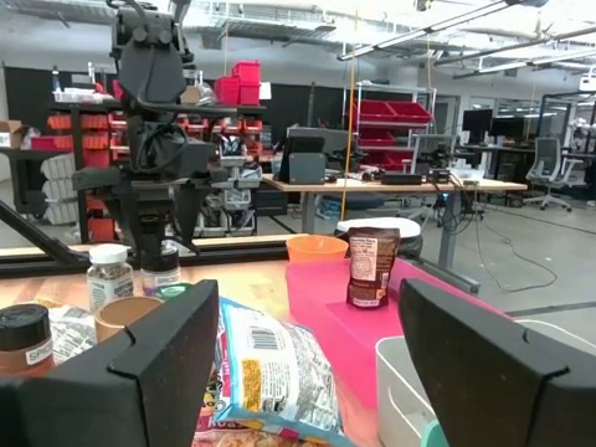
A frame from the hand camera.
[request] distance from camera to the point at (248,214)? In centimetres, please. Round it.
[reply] Around 250 centimetres.
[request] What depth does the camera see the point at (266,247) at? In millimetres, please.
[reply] Around 837 millimetres.
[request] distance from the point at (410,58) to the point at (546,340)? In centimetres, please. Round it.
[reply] Around 618 centimetres.
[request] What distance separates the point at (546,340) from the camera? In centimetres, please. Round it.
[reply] Around 7 centimetres.
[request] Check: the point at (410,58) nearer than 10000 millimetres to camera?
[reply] Yep.
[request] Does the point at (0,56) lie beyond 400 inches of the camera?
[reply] Nope.
